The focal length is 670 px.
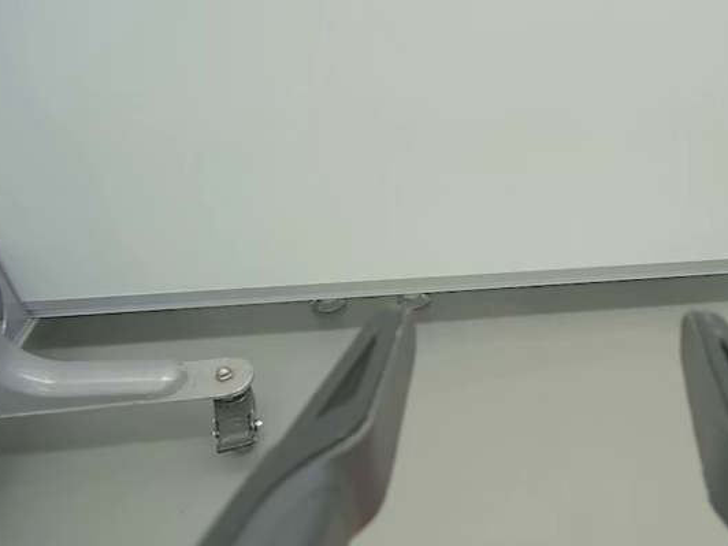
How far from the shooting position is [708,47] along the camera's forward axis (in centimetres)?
53.4

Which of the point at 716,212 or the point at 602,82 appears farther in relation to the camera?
the point at 716,212

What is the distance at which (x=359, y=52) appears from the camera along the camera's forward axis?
1.829ft

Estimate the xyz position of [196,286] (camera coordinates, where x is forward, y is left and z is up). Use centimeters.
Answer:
(70.8, 15.8, -1.4)

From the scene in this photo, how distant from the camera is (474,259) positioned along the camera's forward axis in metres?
0.679

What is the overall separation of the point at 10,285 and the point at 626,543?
610 mm

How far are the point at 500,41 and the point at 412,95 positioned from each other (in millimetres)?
86

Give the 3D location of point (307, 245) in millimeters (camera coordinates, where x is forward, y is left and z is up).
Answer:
(675, 50, 27)

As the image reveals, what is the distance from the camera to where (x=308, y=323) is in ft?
2.567

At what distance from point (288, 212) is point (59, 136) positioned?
0.618 ft

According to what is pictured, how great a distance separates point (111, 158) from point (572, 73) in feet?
1.305

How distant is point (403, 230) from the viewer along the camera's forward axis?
659 mm

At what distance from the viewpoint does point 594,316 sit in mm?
733

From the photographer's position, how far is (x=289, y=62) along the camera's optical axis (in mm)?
567

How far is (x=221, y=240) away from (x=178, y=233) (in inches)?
1.44

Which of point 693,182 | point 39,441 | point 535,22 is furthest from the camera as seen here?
point 39,441

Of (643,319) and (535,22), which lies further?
(643,319)

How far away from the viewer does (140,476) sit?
0.645m

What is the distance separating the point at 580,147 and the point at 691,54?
0.126 meters

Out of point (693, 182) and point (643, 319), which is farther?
point (643, 319)

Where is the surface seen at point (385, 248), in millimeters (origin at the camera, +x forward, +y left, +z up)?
(675, -23, 25)

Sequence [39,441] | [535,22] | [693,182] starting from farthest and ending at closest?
[39,441], [693,182], [535,22]

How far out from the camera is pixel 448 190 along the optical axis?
0.631 meters
